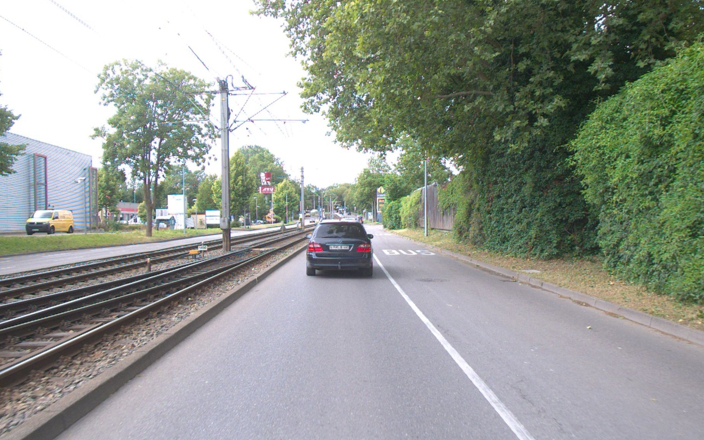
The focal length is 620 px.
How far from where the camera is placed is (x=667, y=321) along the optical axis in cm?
875

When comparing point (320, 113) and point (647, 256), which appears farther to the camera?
point (320, 113)

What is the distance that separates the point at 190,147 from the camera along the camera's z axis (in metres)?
52.2

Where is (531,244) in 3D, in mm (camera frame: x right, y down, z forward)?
(5548, 718, 19193)

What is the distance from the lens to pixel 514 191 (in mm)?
20069

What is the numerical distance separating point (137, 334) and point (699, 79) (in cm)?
912

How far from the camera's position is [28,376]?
5.71 m

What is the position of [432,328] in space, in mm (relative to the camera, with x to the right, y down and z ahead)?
(1140, 1470, 8830)

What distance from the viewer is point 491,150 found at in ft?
81.2

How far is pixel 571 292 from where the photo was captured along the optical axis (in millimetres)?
12485

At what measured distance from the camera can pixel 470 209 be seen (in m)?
28.9

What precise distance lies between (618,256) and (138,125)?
4223 cm

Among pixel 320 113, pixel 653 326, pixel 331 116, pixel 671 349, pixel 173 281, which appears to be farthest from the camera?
pixel 320 113

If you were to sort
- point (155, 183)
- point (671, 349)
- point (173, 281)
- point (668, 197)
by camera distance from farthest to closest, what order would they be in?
point (155, 183) → point (173, 281) → point (668, 197) → point (671, 349)

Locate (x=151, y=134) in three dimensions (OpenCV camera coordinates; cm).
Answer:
(-1607, -654, 4984)

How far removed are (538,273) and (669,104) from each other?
6.55 m

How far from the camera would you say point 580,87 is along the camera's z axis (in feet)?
57.9

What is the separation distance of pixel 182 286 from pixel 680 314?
31.7ft

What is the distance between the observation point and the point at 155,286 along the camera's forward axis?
46.4 feet

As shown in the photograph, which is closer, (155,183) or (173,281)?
(173,281)

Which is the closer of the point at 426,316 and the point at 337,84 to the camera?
the point at 426,316

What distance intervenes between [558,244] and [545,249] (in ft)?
1.30

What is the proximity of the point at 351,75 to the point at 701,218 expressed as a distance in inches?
482
